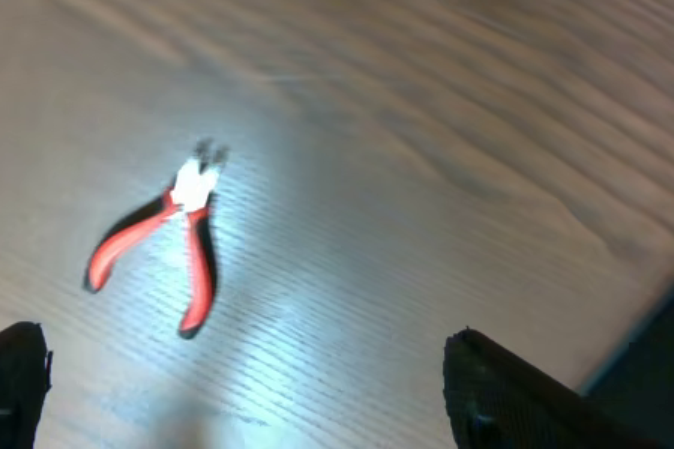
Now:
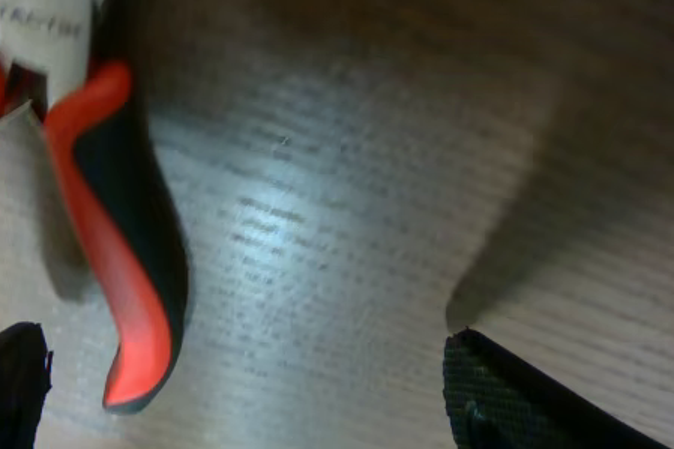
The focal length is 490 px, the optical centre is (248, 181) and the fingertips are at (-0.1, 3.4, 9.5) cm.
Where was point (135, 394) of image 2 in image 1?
[192, 325]
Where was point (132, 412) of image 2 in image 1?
[190, 337]
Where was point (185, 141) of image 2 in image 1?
[224, 227]
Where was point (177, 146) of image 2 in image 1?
[221, 228]
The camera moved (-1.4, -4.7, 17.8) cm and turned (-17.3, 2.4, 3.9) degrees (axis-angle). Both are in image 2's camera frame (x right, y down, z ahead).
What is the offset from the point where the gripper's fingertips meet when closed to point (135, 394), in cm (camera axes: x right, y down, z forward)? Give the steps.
Same point in image 1: (192, 325)
Lens distortion: small
Without the rotation = (192, 325) rotated by (17.3, -2.4, -3.9) degrees = (178, 178)
Shift in y = 178 - 394 = -216 px
Pixels from centre = 178 - 181 = -3 px
Depth = (focal length * move down - pixels from centre * move ahead) / shift = (490 * (-4.7) - (-3) * 17.8) / (-216) = (-2303 - (-53.4)) / (-216) = -2249.6 / (-216) = 10.4 cm
Right of the camera = (x - centre x) * depth / focal length = (135 - 248) * 10.4 / 490 = -2.4 cm
Down from the camera = (y - centre y) * depth / focal length = (394 - 181) * 10.4 / 490 = 4.5 cm
Offset = (right, down, depth) - fingertips = (-2.4, 4.5, 10.4) - (-0.1, 3.4, 9.5) = (-2.3, 1.1, 0.9) cm
Between the fingers? maybe
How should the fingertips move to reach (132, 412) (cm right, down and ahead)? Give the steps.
Same point in image 1: (190, 337)
Lens distortion: small
Without the rotation = (190, 337) rotated by (17.3, -2.4, -3.9) degrees = (178, 189)
Shift in y = 189 - 412 = -223 px
Pixels from centre = 189 - 181 = 8 px
Depth = (focal length * move down - pixels from centre * move ahead) / shift = (490 * (-4.7) - 8 * 17.8) / (-223) = (-2303 - 142.4) / (-223) = -2445.4 / (-223) = 11.0 cm
Right of the camera = (x - centre x) * depth / focal length = (132 - 248) * 11.0 / 490 = -2.6 cm
Down from the camera = (y - centre y) * depth / focal length = (412 - 181) * 11.0 / 490 = 5.2 cm
Offset = (right, down, depth) - fingertips = (-2.6, 5.2, 11.0) - (-0.1, 3.4, 9.5) = (-2.5, 1.8, 1.5) cm
Between the fingers? no
